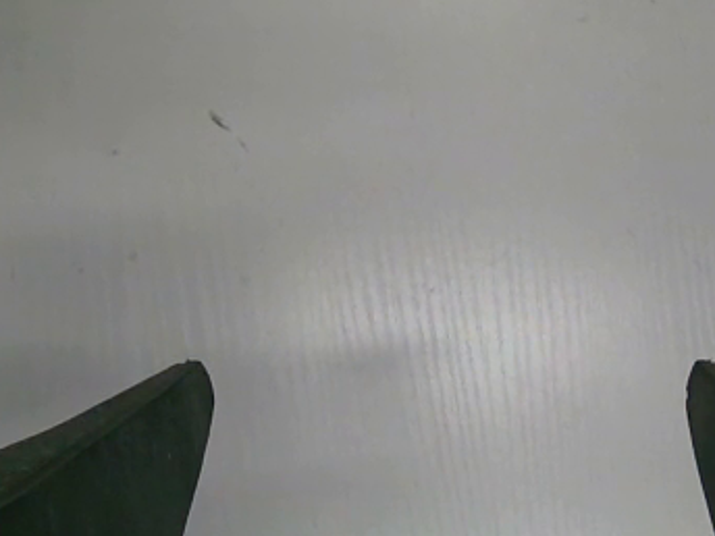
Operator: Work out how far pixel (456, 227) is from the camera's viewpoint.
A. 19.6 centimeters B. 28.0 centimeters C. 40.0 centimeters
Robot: B.
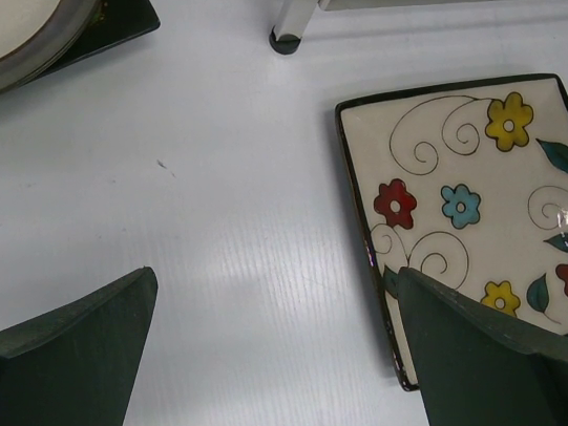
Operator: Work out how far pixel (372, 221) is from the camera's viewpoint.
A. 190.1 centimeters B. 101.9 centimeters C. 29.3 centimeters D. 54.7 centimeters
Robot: C.
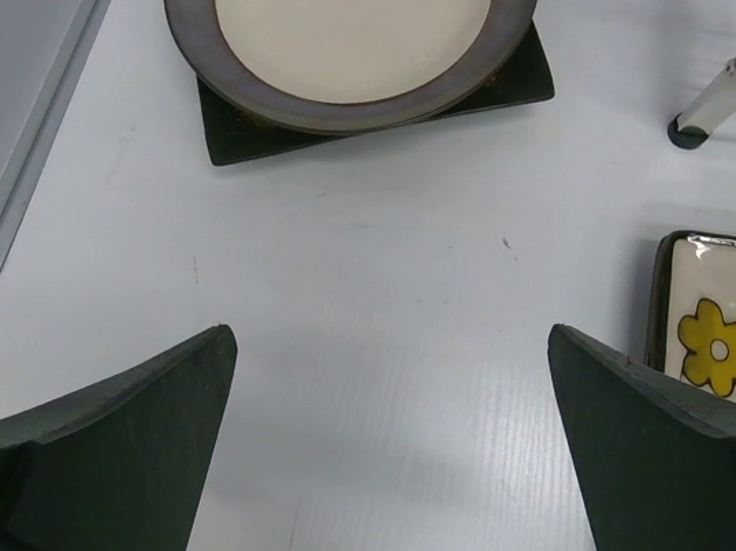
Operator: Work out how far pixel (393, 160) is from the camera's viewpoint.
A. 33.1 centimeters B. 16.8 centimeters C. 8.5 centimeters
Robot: A.
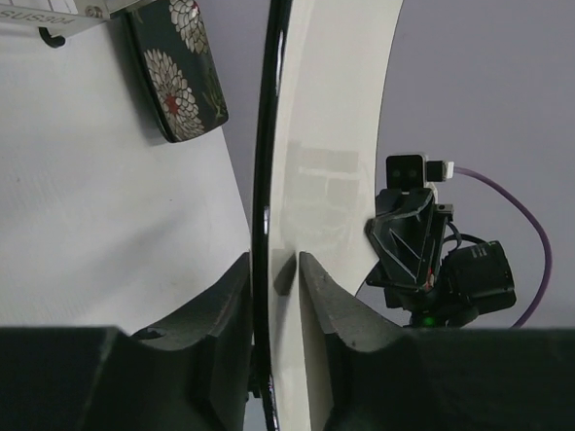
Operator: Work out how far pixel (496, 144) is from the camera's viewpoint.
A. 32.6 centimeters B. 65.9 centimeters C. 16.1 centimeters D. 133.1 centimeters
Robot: B.
